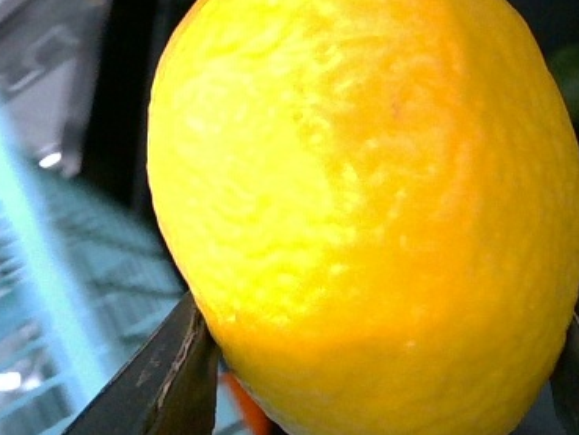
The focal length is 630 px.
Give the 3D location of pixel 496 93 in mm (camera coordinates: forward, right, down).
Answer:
(70, 24, -14)

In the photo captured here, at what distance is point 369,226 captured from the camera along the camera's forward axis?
6.8cm

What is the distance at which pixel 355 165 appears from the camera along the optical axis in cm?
6.7

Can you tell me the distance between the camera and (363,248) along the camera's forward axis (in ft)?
0.224

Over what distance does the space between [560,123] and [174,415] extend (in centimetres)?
6.0

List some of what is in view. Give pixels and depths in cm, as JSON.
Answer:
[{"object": "lemon", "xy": [369, 192], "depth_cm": 6.7}]

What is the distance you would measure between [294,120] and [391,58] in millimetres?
13

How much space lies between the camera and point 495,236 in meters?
0.069

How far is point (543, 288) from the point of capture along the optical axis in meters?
0.075

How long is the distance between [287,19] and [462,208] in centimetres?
2.9

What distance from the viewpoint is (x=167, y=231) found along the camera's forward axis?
8.5cm

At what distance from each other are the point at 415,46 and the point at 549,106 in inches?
0.88

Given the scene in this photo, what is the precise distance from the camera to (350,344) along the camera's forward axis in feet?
0.238

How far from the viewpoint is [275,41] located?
0.070 metres

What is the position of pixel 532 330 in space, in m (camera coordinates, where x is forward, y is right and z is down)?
(0.076, 0.030, 0.014)
